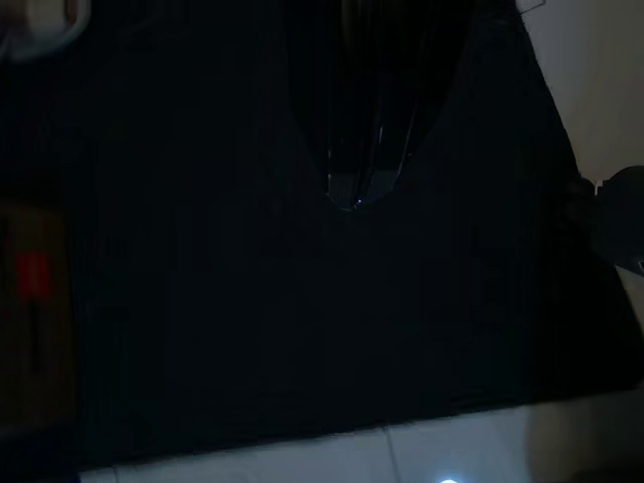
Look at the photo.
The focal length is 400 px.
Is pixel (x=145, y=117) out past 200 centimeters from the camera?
Nope
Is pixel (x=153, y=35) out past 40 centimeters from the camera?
Yep
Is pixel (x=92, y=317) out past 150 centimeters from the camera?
Nope
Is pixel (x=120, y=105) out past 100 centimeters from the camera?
Nope
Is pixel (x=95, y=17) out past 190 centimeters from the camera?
Nope
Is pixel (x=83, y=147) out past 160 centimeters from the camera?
Nope
